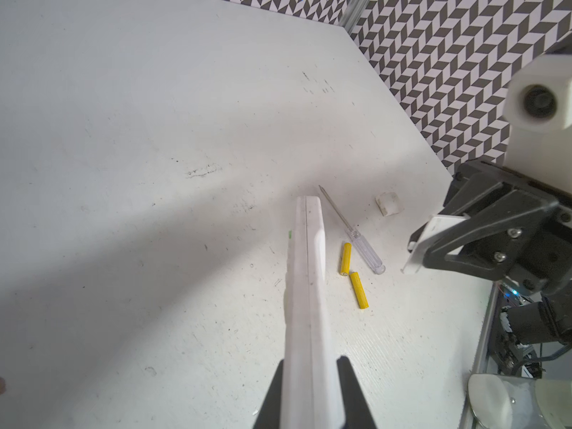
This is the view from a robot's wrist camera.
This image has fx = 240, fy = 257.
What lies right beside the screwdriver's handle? Two small yellow pieces
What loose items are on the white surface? A screwdriver, two yellow pieces, a small white block
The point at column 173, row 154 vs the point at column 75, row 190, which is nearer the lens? point at column 75, row 190
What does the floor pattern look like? Black, white and grey geometric shapes
